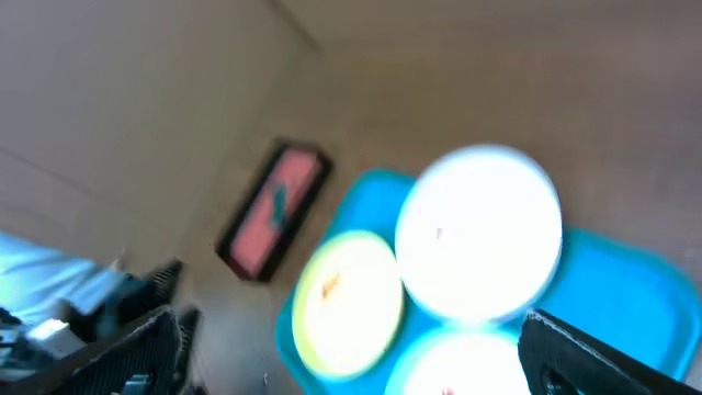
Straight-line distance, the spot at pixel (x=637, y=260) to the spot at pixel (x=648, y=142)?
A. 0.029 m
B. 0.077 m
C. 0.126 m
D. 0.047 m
C
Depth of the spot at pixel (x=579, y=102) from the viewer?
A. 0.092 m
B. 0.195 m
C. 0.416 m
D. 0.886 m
C
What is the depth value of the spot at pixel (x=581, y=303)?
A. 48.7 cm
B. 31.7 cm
B
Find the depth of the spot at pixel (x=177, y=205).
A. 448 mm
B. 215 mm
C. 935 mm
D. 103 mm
C
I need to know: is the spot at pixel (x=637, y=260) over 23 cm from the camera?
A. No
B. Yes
B
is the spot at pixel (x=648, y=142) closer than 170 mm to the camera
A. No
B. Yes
A
